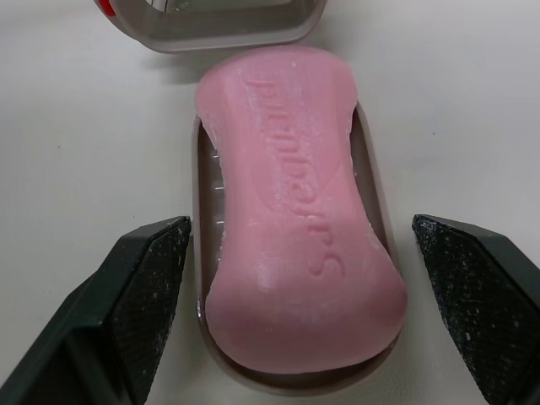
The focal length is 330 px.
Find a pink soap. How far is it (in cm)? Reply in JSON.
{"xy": [299, 228], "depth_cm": 7.8}
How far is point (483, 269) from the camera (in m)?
0.067
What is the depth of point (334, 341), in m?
0.071
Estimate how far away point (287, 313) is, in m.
0.070
